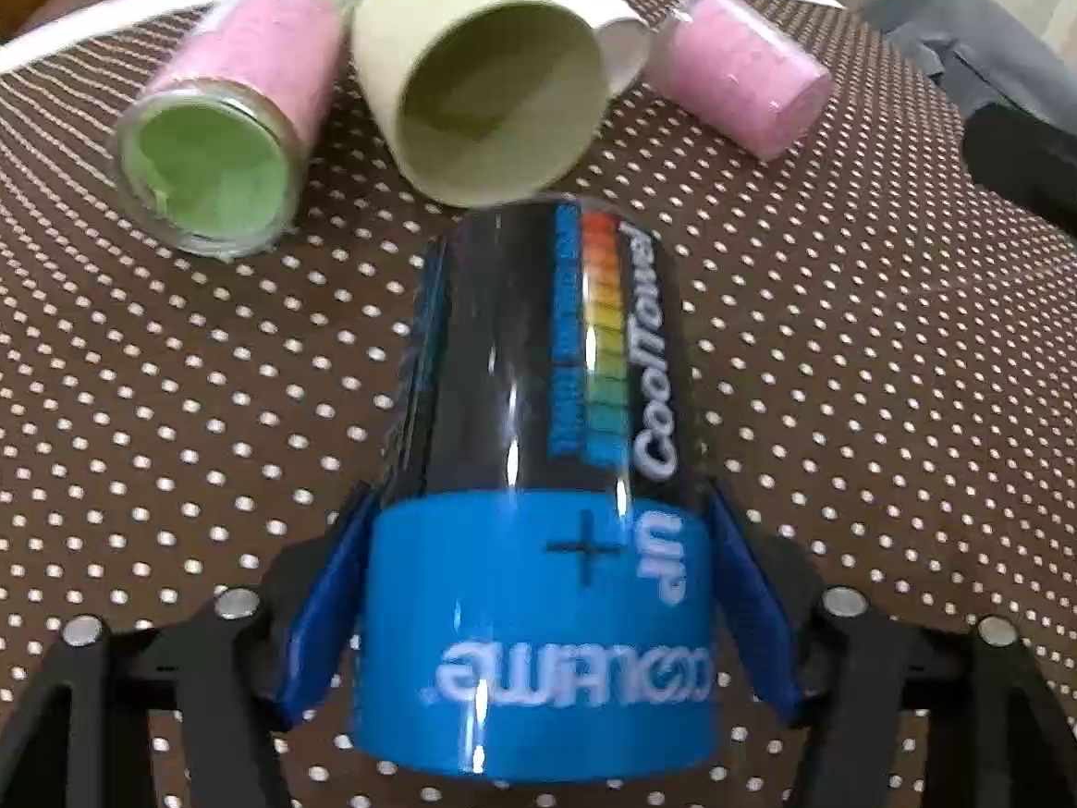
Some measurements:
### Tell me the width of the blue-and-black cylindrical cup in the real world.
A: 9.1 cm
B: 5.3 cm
B

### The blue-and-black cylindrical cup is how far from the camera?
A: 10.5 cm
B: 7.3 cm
B

